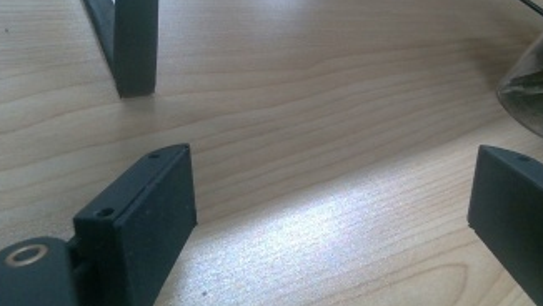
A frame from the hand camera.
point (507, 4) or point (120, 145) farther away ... Point (507, 4).
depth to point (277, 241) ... 5.0 inches.
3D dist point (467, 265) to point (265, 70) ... 5.0 inches.
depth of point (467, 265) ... 5.4 inches.
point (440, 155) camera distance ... 7.0 inches.
